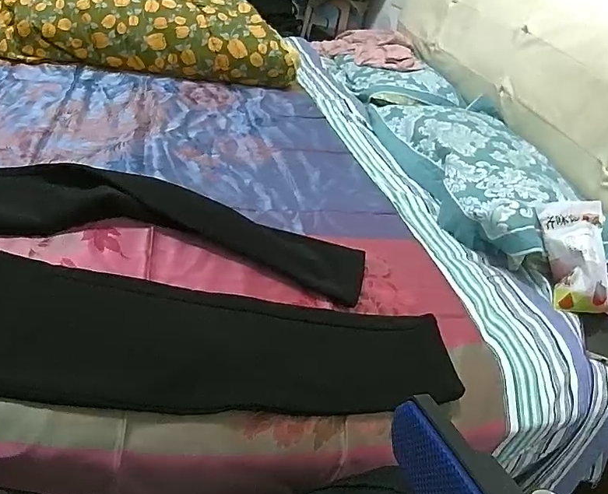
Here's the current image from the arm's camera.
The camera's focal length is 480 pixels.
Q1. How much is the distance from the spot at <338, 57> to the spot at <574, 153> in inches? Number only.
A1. 41.1

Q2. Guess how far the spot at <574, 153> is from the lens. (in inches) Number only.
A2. 41.7

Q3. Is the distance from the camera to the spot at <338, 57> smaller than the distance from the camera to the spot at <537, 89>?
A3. No

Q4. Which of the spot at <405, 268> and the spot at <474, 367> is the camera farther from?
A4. spot at <405, 268>

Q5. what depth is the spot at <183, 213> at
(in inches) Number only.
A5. 25.4

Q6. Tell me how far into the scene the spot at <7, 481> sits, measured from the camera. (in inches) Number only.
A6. 14.5

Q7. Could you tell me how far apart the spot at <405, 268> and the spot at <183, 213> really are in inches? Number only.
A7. 13.5

